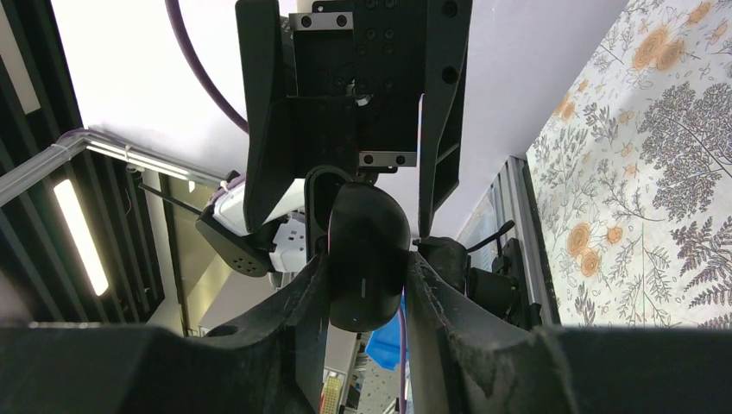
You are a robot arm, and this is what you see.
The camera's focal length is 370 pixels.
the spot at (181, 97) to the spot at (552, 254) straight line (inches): 29.3
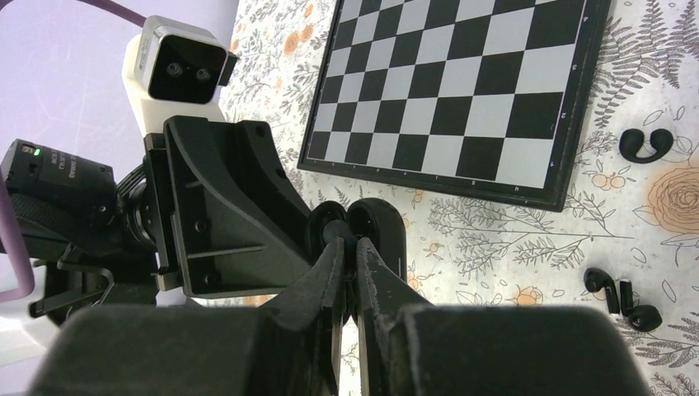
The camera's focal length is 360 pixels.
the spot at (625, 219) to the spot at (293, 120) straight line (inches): 16.6
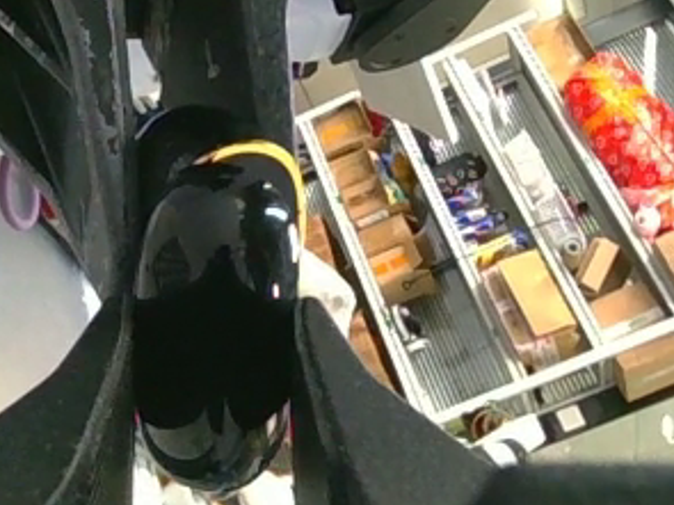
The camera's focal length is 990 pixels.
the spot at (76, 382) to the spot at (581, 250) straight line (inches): 159.9
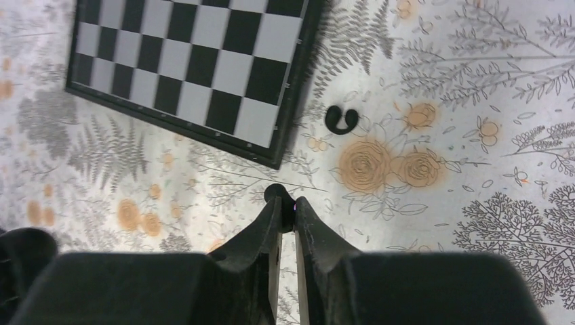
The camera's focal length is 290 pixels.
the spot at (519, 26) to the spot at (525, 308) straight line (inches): 9.0
